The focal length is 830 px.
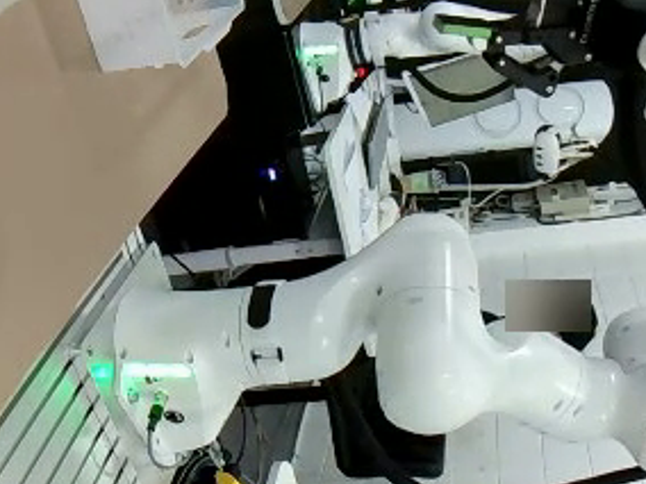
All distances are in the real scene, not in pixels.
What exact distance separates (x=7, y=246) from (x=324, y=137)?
1.535 metres

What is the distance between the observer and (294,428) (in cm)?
361.7

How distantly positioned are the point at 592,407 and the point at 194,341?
42.0 cm

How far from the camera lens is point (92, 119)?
2.085 ft

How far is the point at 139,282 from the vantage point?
936 mm

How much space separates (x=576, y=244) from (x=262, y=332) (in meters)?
4.376

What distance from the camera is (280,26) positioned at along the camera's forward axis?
72.04 inches

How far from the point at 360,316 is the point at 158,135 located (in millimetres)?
274

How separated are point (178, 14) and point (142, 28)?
0.255 ft

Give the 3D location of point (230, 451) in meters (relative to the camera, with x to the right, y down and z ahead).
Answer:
(-0.132, 0.295, 1.135)

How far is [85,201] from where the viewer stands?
23.99 inches

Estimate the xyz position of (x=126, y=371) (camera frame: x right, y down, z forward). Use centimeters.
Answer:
(-21.3, 13.7, 86.2)

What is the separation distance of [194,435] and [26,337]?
0.439 meters

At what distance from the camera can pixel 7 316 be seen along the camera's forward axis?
49.2 centimetres

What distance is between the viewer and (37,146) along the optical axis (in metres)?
0.553

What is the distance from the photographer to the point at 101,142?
64.5cm

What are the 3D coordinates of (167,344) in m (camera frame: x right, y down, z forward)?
(-0.167, 0.107, 0.864)

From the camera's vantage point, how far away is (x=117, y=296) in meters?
0.895
